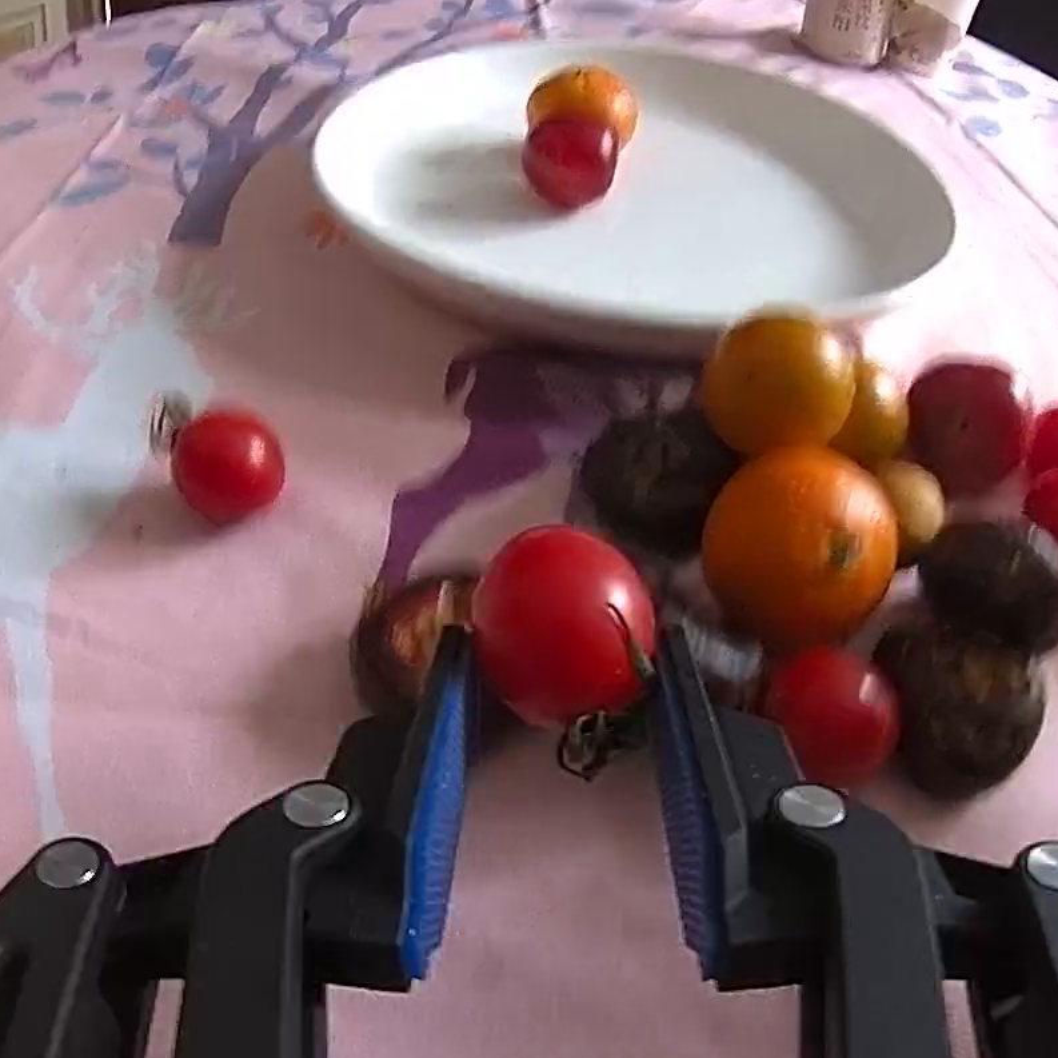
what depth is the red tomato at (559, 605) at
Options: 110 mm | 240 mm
110 mm
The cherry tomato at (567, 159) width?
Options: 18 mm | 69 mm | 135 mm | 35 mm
35 mm
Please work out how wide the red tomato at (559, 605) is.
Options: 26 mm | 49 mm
26 mm
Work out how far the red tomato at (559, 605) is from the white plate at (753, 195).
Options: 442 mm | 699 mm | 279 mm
279 mm
